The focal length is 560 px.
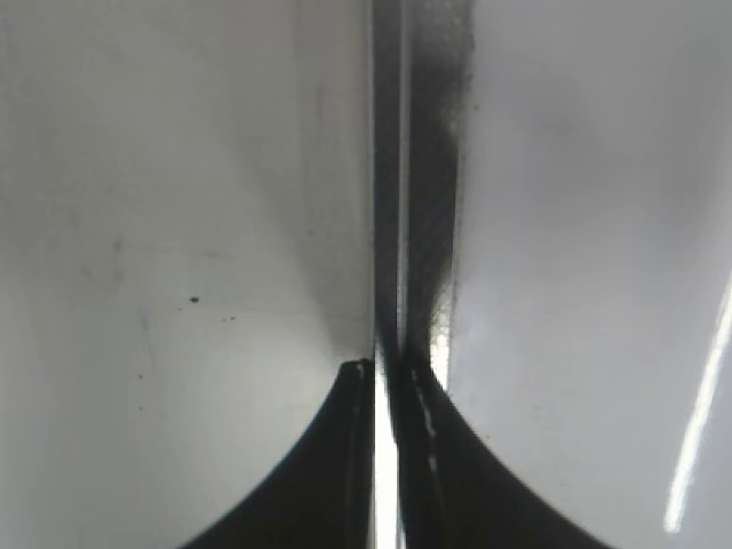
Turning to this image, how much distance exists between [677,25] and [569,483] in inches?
4.09

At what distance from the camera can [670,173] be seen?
0.347ft

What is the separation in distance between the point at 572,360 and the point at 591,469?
33 mm

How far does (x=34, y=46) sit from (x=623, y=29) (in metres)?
0.098

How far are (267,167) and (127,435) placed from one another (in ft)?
0.244

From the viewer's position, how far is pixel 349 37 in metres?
0.094

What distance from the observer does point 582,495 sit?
0.141m

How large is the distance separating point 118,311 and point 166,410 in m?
0.027

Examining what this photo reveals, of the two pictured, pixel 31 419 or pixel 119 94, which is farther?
pixel 31 419

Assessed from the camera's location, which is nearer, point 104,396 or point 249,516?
point 249,516

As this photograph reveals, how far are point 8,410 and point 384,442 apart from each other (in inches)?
3.37

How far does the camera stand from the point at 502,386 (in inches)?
4.93

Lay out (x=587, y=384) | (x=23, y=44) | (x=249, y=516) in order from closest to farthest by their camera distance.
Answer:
(x=249, y=516) → (x=23, y=44) → (x=587, y=384)

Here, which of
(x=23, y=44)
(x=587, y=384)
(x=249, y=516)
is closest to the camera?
(x=249, y=516)

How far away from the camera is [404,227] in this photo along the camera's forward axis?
110 millimetres

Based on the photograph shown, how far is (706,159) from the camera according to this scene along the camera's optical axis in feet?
0.344

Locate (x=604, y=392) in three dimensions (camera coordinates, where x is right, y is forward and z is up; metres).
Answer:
(0.053, 0.127, -0.031)

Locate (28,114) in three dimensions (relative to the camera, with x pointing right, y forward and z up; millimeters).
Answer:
(-58, 98, 24)

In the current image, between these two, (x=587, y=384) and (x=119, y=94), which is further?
(x=587, y=384)

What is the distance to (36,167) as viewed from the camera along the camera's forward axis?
10.3 centimetres

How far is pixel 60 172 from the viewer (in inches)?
4.06

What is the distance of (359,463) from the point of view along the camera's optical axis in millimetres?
84

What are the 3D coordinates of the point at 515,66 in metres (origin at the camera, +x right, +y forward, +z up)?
(0.026, 0.097, 0.032)
